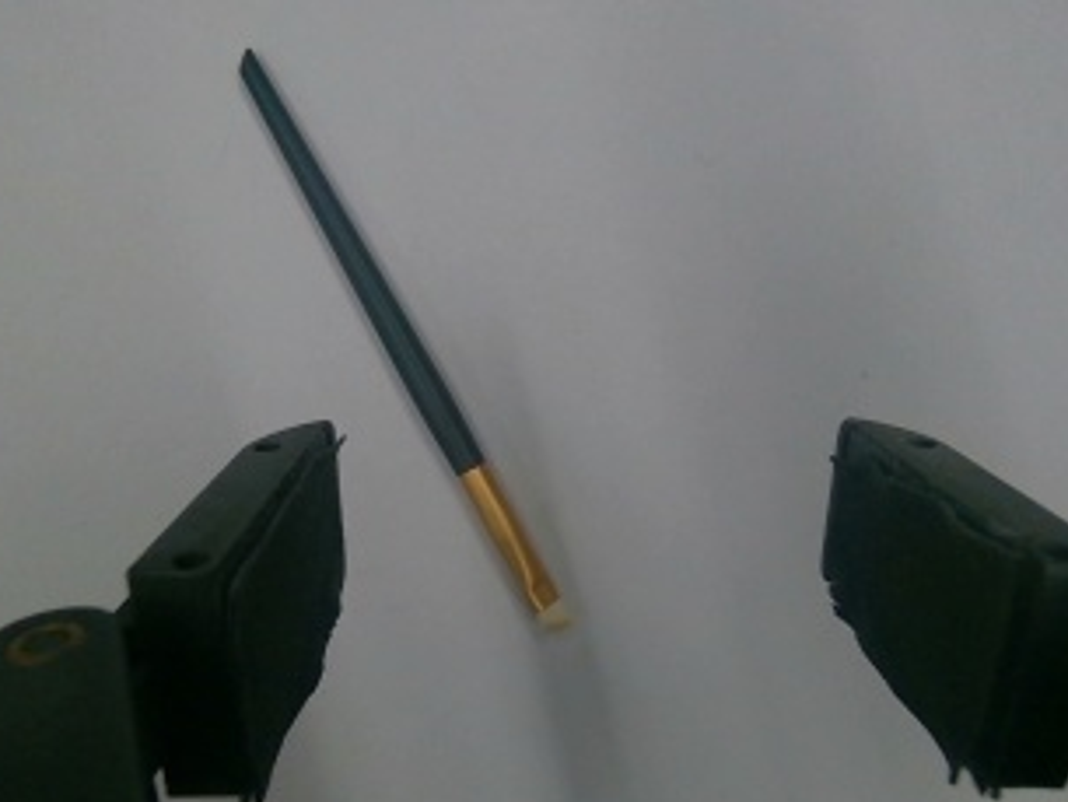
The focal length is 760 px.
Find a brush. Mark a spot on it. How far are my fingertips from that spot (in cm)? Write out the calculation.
Where the fingertips would meet: pixel (580, 464), depth ≈ 11.2 cm
Brush: pixel (393, 323), depth ≈ 17.2 cm
Forward = object depth - fingertip depth = 17.2 - 11.2 = 6.0 cm
Right of the fingertips ≈ -3.7 cm
Down from the fingertips ≈ -2.8 cm
Total distance = sqrt(forward^2 + right^2 + down^2) = sqrt(6.0^2 + (-3.7)^2 + (-2.8)^2) = 7.6 cm
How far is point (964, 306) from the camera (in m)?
0.183
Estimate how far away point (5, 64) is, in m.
0.174
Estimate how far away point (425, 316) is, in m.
0.176
